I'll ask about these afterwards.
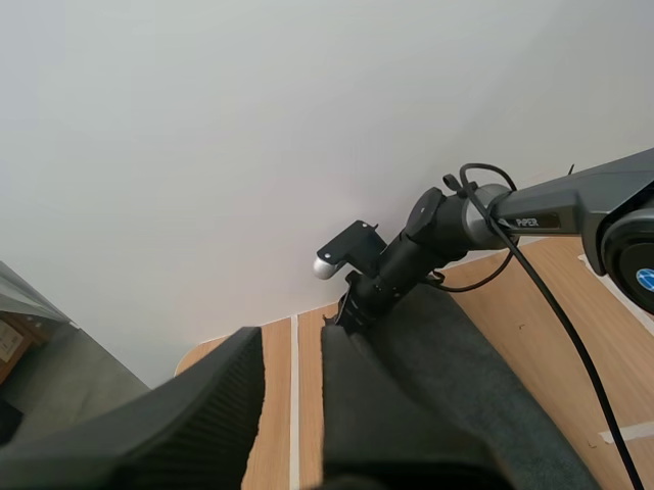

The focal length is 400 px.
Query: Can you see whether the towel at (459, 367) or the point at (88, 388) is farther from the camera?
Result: the point at (88, 388)
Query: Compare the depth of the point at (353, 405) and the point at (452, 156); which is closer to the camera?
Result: the point at (353, 405)
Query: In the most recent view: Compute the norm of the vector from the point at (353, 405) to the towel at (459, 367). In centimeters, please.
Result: approx. 46.7 centimeters
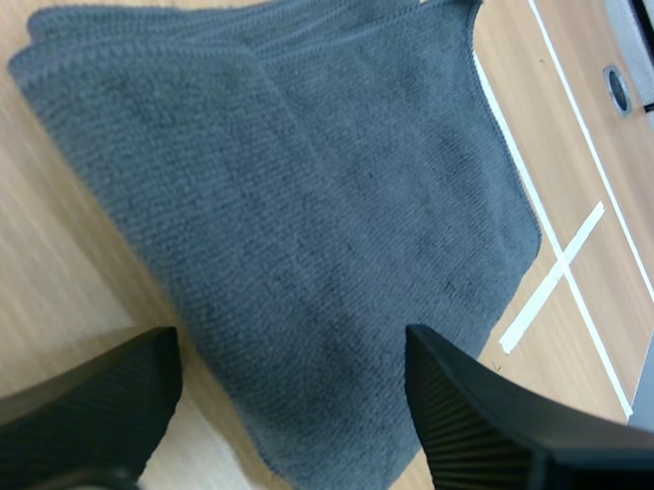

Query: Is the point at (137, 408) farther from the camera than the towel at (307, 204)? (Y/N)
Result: N
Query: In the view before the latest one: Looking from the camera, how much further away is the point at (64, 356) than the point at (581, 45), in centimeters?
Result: approx. 162.5 centimeters
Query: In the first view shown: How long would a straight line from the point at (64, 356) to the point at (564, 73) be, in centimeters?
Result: approx. 248.6 centimeters
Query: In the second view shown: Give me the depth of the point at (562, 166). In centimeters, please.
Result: approx. 34.3 centimeters
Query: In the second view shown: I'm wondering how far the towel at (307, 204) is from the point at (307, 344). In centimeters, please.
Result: approx. 5.0 centimeters
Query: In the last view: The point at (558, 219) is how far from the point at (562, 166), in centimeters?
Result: approx. 5.8 centimeters
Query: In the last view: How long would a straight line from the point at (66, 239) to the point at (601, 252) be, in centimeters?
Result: approx. 40.5 centimeters
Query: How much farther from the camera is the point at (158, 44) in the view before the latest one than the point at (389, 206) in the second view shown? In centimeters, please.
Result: 24.6 centimeters
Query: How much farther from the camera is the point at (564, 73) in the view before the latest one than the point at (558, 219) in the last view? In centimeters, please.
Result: 16.2 centimeters
